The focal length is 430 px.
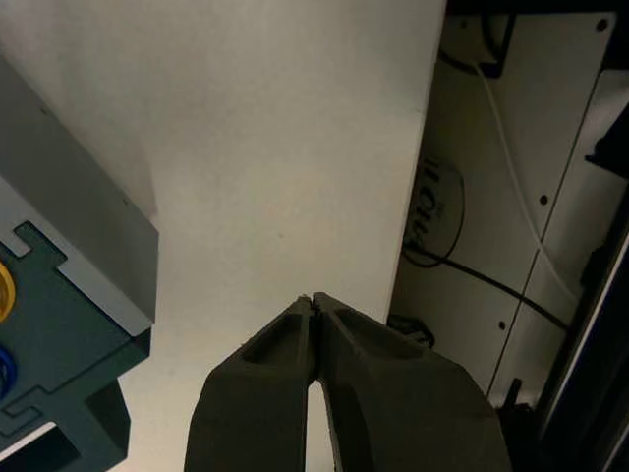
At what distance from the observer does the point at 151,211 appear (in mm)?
219

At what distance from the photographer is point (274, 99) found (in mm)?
214

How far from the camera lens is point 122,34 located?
0.588 ft

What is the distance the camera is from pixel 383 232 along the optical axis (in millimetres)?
272

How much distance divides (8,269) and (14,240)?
0.42 inches

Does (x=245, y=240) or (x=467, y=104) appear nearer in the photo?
(x=245, y=240)

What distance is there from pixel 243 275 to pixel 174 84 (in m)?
0.12

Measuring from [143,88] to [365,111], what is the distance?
114mm

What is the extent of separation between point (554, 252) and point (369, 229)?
0.814 feet

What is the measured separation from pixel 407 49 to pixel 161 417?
0.908 feet

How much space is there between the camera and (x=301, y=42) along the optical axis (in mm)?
206

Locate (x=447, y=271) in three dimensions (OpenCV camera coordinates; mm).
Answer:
(172, 47, 566)

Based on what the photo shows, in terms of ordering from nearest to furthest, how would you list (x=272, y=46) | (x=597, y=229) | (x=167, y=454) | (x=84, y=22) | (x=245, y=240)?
1. (x=84, y=22)
2. (x=272, y=46)
3. (x=245, y=240)
4. (x=167, y=454)
5. (x=597, y=229)

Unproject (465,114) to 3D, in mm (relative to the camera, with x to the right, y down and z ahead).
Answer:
(176, -143, 513)

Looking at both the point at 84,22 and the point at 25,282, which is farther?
the point at 84,22

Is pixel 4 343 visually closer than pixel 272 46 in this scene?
Yes

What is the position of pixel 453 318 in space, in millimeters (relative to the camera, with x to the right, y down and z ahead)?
(177, 106, 559)

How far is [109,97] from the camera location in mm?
189

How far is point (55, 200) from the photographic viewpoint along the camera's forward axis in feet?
0.44

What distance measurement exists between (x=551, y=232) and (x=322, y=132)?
297 mm

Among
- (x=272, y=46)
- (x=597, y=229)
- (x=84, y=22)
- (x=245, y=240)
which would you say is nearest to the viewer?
(x=84, y=22)

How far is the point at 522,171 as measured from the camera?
1.456 ft

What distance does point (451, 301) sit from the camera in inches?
22.19
